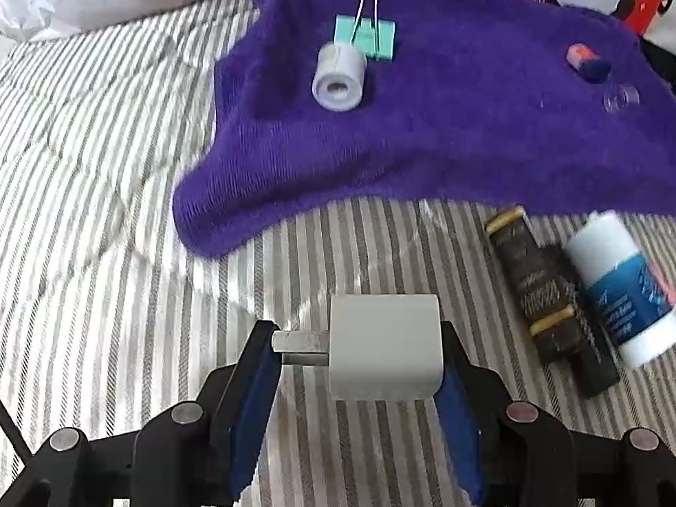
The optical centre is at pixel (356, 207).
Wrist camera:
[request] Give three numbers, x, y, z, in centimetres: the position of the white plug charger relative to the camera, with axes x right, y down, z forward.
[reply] (0.8, 3.0, 9.8)
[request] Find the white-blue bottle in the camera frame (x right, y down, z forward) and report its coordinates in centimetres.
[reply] (12.9, 3.1, 16.6)
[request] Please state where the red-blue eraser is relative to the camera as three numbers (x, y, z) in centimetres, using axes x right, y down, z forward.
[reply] (20.0, -14.0, 30.1)
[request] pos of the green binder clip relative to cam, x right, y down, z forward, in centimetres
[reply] (1.0, -13.1, 26.8)
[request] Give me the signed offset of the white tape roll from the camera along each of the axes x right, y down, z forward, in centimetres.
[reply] (-0.8, -8.0, 22.2)
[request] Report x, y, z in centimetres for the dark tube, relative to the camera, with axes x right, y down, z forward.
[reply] (8.8, 3.3, 17.6)
